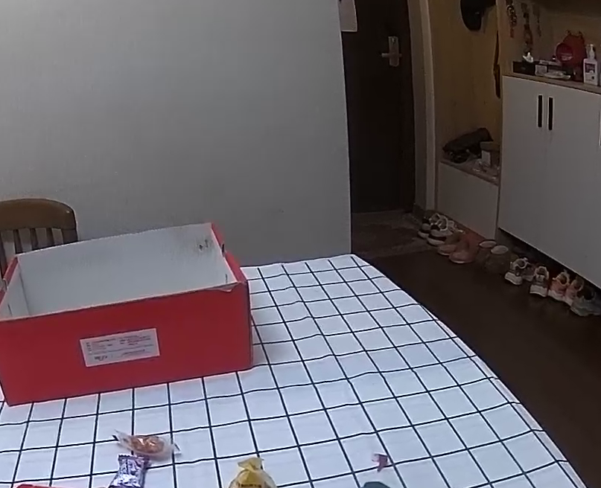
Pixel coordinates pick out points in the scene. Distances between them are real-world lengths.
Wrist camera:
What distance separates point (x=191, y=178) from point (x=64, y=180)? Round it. 0.3m
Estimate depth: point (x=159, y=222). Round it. 1.5m
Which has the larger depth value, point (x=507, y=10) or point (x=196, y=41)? Point (x=507, y=10)
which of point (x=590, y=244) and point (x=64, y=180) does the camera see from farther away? Point (x=590, y=244)
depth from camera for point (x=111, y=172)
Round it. 1.4m
